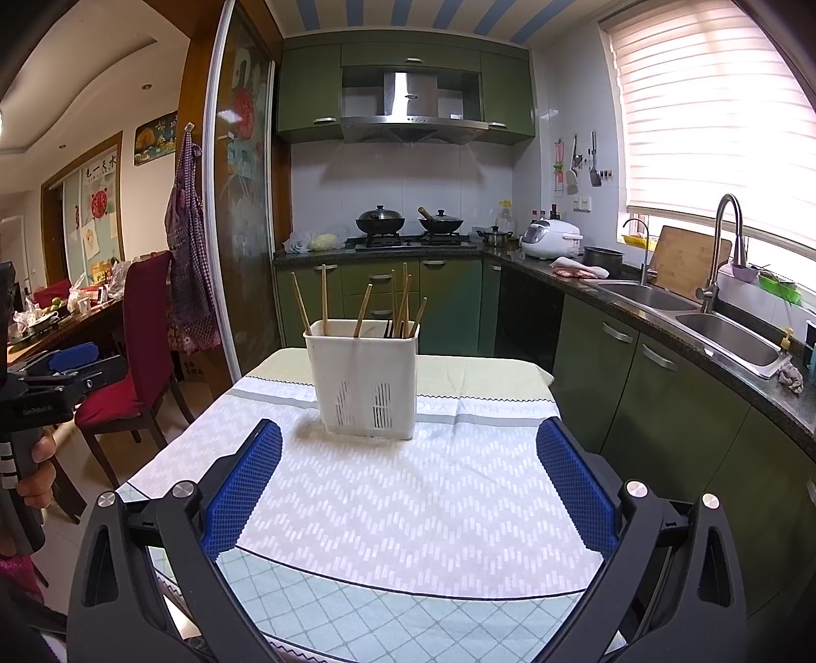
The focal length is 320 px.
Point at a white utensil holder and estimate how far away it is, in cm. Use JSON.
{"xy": [366, 376], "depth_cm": 39.2}
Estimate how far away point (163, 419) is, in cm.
147.3
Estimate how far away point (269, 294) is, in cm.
174.5
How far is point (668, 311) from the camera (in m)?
0.706
